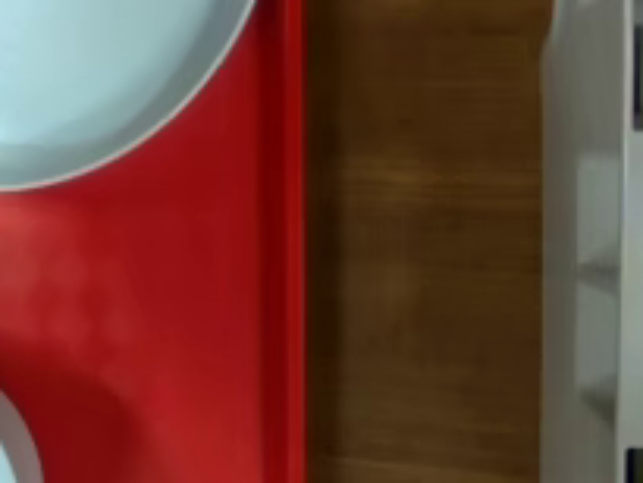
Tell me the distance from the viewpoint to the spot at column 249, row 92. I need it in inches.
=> 12.8 inches.
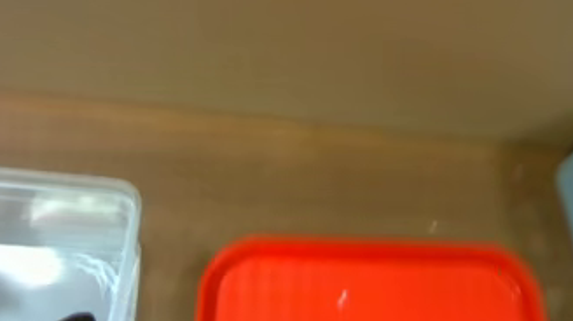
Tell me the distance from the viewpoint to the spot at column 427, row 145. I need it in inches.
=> 23.1 inches.
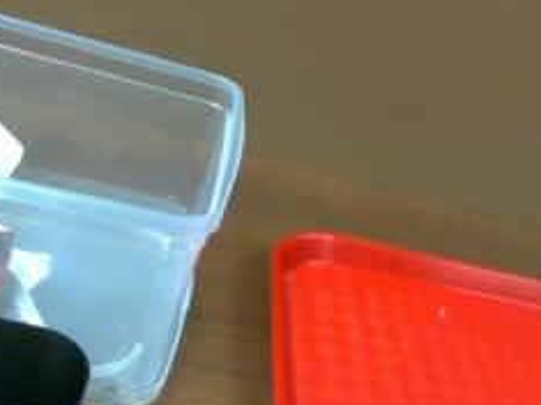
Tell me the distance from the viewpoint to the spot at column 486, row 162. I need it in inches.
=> 24.5 inches.
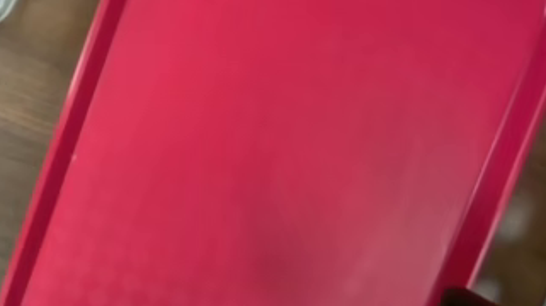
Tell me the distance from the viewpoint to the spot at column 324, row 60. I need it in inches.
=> 14.8 inches.
